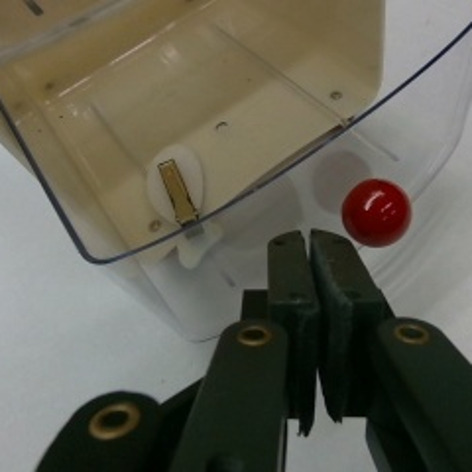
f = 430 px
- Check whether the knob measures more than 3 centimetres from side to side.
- nope
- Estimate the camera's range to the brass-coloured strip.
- 17.3 centimetres
